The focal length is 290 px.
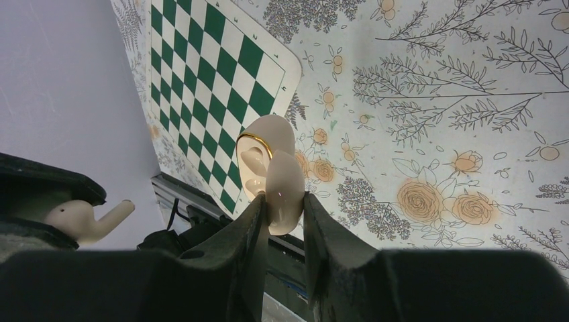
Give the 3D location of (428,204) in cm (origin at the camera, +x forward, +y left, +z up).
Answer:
(25.1, -12.3, -3.5)

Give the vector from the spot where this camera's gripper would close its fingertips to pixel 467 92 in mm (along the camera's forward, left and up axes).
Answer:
(52, -127, 68)

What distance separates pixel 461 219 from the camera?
9.25 inches

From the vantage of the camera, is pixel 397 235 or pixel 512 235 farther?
pixel 397 235

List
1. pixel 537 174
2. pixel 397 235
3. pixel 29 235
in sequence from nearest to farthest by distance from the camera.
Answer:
pixel 29 235, pixel 537 174, pixel 397 235

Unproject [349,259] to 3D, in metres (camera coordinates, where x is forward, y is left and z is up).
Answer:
(0.067, -0.014, -0.022)

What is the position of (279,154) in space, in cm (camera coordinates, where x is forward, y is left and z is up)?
(13.4, 0.4, 0.4)

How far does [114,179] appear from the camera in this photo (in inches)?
28.32

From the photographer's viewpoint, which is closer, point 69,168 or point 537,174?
point 537,174

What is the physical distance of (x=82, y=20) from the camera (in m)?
0.61

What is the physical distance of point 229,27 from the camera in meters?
0.35

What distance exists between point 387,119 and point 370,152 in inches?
1.47

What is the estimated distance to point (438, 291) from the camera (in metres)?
0.03

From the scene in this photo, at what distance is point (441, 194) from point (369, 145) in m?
0.07

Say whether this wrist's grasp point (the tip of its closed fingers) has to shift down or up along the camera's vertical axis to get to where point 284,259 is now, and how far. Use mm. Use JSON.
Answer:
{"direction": "down", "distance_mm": 127}

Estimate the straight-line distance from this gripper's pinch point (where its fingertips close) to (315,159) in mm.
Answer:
183

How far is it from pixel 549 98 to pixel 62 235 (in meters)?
0.25

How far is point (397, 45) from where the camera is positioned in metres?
0.22

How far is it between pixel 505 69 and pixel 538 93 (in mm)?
24

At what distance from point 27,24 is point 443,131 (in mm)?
747

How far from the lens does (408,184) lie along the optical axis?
0.26 metres

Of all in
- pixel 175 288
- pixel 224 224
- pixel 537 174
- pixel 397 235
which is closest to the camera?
pixel 175 288

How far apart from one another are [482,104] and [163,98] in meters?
0.52

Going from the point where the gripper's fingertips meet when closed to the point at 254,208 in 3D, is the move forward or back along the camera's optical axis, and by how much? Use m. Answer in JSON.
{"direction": "back", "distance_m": 0.033}

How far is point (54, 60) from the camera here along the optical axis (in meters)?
0.59

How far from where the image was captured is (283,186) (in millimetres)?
127

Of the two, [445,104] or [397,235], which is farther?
[397,235]
